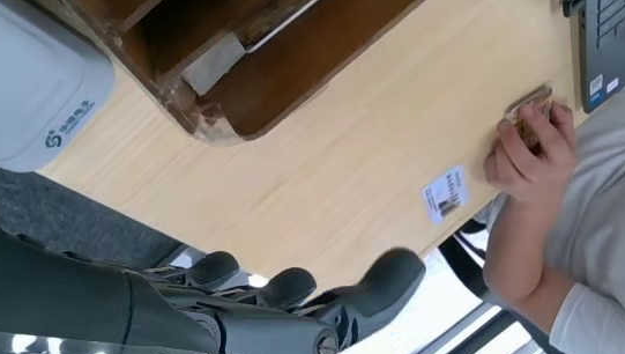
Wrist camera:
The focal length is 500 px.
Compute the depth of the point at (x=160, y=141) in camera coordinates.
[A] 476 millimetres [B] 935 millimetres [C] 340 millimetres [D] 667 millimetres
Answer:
[C]
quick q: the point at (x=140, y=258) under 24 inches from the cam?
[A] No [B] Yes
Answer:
[A]
